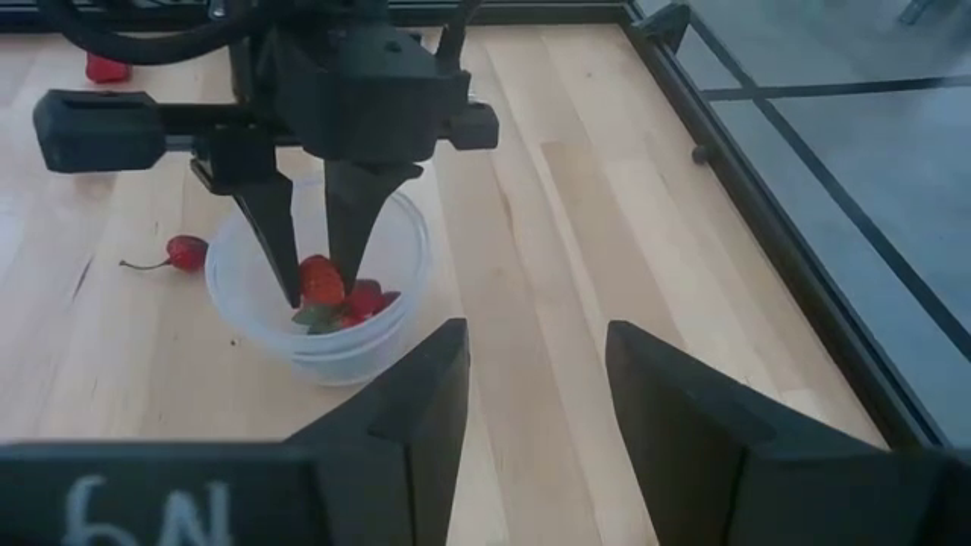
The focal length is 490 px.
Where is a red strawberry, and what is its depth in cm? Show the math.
Location: (322, 285)
Endpoints: (319, 255), (323, 303)
Span in pixels = √((323 − 319)² + (303 − 255)²) = 48 px
Physical span ≈ 2.5 cm
Depth = focal length × physical span ÷ span in pixels = 490 × 2.5 ÷ 48 = 25.5 cm
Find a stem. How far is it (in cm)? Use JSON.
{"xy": [143, 267], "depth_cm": 32.3}
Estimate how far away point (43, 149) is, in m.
0.156
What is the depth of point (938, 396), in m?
1.321
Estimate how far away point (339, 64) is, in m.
0.161
